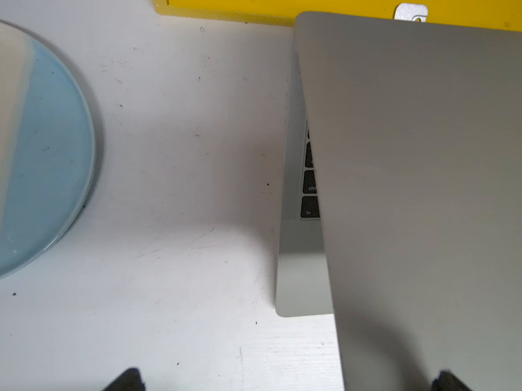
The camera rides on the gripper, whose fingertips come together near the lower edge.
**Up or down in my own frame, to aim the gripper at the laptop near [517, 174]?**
Up.

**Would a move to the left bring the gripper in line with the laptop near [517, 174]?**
Nope.

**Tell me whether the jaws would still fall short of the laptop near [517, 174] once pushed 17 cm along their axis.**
Nope.

